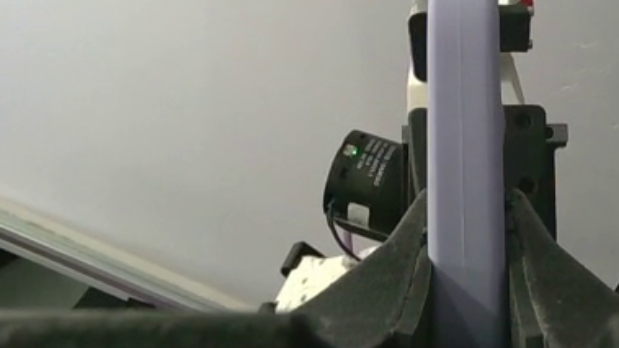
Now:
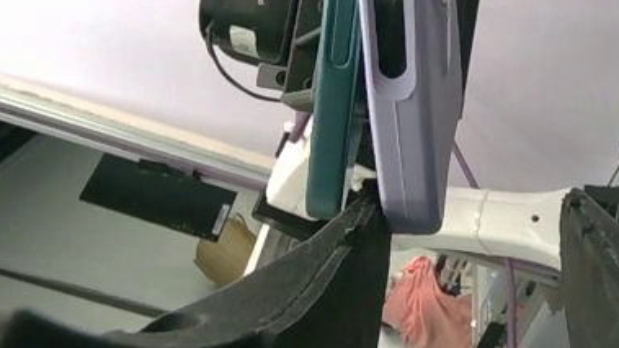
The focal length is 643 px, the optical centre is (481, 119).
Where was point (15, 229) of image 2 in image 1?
out of view
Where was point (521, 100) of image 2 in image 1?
hidden
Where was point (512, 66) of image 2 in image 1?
hidden
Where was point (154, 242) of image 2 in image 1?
out of view
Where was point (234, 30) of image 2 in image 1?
moved
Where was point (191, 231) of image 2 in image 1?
out of view
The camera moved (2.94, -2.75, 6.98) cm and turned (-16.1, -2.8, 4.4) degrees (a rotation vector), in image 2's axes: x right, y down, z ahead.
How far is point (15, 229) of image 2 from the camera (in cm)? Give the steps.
Same point in image 1: out of view, so can't triangulate
Estimated depth ≈ 305.2 cm
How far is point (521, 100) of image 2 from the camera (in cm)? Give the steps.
Same point in image 1: hidden, so can't triangulate
Estimated depth ≈ 83.2 cm
